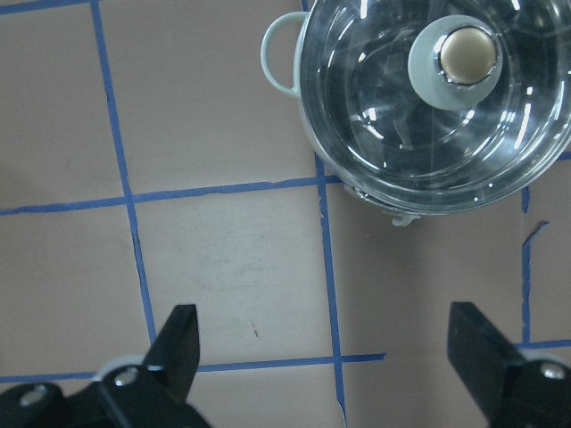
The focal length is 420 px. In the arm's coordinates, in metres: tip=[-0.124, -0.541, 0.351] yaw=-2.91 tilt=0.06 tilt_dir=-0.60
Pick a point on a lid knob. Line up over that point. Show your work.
Lid knob: pixel (468, 53)
Going straight down, the gripper lands at: (320, 197)
Gap right in the image ≈ 0.101 m
Gap up in the image ≈ 0.124 m
Image right, in the arm's axes = (cos(yaw), sin(yaw)) = (cos(-2.91), sin(-2.91)) = (-0.973, -0.230)
Image up, in the arm's axes = (-sin(yaw), cos(yaw)) = (0.230, -0.973)
Move = gap right * image right + gap up * image up = 0.101 * (-0.973, -0.230) + 0.124 * (0.230, -0.973) = (-0.070, -0.144) m
New position = tip + move = (-0.124, -0.541) + (-0.070, -0.144) = (-0.194, -0.685) m
Distance to move = sqrt((-0.070)^2 + (-0.144)^2) = 0.160 m
Lined up before moving (within 0.02 m)? 0.160 >= 0.02, so no
